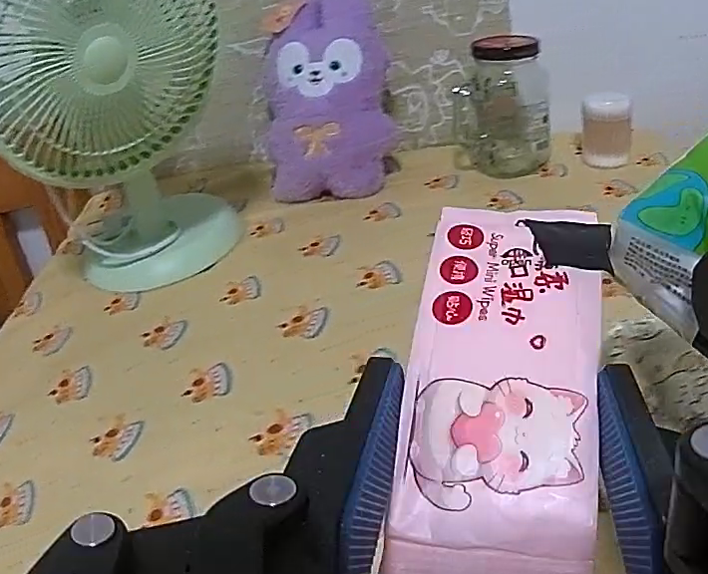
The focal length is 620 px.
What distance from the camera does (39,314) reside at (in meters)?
0.53

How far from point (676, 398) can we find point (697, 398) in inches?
0.48

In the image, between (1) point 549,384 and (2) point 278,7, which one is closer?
(1) point 549,384

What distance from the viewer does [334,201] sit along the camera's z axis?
2.108ft

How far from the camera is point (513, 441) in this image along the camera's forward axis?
11.3cm

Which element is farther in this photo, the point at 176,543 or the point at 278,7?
the point at 278,7

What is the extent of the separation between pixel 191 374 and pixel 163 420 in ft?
0.15

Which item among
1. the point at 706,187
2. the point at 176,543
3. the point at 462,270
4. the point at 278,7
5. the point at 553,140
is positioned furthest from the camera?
the point at 553,140

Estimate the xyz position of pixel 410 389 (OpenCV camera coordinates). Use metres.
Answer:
(0.011, 0.021, 0.123)

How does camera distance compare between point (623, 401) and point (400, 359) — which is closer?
point (623, 401)

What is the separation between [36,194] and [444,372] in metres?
0.75

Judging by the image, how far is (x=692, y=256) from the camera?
0.370ft

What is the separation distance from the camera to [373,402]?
108mm

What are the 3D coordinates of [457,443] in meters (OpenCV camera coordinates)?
(0.019, 0.030, 0.115)

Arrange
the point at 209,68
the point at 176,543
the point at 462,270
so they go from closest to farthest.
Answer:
the point at 176,543 < the point at 462,270 < the point at 209,68

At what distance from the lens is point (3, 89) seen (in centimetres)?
39.2

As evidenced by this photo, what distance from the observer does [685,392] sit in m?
0.25

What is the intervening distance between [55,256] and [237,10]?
1.123ft

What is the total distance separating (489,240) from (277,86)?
531mm

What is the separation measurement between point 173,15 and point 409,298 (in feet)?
0.94

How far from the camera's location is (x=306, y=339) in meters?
0.45

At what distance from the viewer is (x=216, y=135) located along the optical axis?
0.72 meters

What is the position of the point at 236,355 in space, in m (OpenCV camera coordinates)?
(-0.086, 0.050, 0.440)
